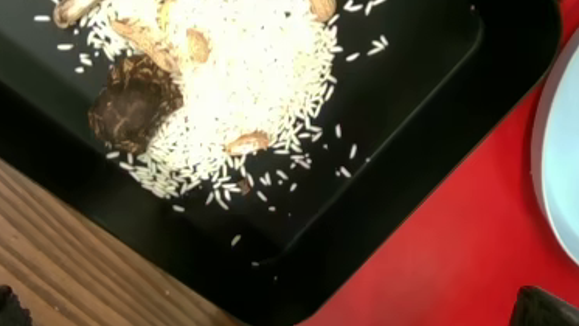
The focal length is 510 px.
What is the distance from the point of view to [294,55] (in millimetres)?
221

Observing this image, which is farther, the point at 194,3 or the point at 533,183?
the point at 533,183

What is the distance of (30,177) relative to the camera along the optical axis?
0.18 meters

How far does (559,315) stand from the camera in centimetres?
8.3

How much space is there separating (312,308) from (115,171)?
10.7 centimetres

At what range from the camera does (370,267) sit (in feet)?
0.89

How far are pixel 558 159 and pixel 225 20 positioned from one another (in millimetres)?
188

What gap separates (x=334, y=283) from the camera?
226 millimetres

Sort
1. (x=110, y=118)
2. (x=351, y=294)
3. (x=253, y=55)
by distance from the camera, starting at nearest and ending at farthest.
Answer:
1. (x=110, y=118)
2. (x=253, y=55)
3. (x=351, y=294)

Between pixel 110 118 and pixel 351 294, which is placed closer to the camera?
pixel 110 118

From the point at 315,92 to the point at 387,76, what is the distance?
0.04 m

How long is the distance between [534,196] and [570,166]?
0.02 meters

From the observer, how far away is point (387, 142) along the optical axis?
24.8 centimetres

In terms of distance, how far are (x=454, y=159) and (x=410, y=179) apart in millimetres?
21

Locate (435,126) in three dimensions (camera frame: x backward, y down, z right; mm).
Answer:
(-234, -17, 67)

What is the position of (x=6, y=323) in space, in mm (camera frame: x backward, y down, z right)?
(-88, 28, -50)

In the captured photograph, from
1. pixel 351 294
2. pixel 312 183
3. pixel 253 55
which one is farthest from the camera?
pixel 351 294

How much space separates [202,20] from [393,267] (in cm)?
16.2

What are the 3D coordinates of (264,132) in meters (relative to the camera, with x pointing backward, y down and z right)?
(-0.232, -0.014, -0.012)

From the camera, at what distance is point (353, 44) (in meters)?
0.23

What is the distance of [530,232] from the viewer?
0.28 meters

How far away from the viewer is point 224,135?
0.23 metres
